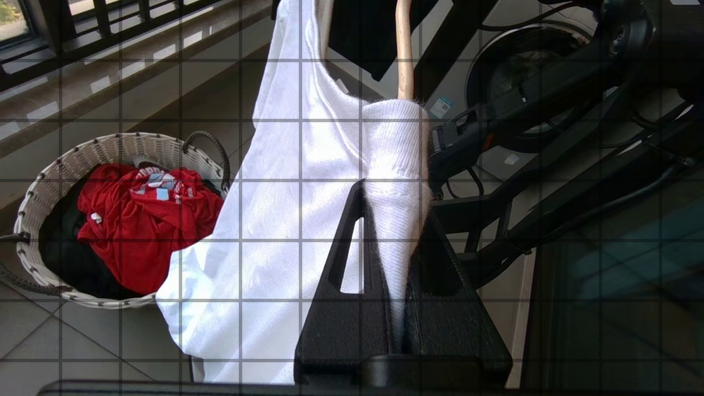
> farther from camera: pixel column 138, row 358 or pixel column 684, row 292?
Pixel column 684, row 292 is farther.
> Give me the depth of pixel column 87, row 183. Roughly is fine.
Maybe 71 centimetres.
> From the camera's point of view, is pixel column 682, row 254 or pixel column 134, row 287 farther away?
Pixel column 682, row 254 is deeper.
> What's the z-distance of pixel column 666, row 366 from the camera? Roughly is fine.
114 centimetres from the camera.
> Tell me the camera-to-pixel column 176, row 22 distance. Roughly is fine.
I'd say 106 centimetres.
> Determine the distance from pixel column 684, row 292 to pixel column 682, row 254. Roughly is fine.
I'd say 15 centimetres.
